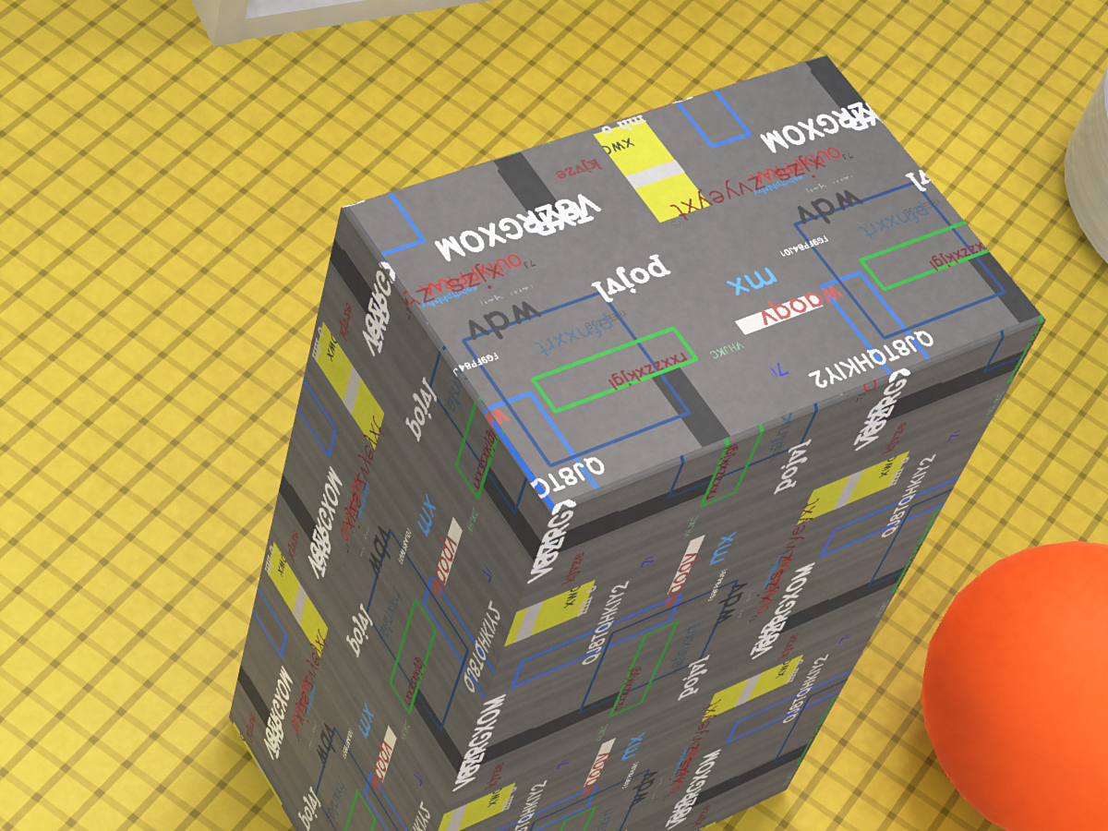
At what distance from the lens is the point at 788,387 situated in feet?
1.328

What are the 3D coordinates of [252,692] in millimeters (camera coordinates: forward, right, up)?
(509, -57, -53)

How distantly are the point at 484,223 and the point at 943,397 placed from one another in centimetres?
7.9

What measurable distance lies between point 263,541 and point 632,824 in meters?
0.102

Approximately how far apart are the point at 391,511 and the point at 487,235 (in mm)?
49

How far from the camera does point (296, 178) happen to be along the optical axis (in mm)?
616

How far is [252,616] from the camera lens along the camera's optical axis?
1.629ft

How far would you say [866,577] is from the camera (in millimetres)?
472

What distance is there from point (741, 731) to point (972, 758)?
0.051m

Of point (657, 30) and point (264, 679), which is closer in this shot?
point (264, 679)

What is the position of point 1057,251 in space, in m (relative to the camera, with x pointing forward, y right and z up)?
(0.653, 0.122, 0.040)

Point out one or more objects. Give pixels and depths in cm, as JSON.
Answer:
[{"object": "box", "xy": [616, 467], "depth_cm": 38.8}]

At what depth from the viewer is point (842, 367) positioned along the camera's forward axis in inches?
16.12

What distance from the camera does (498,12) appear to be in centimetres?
66.3

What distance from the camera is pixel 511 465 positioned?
38.8cm

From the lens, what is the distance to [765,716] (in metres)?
0.500

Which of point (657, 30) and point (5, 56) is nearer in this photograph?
point (5, 56)

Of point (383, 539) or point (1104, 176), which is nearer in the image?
point (383, 539)
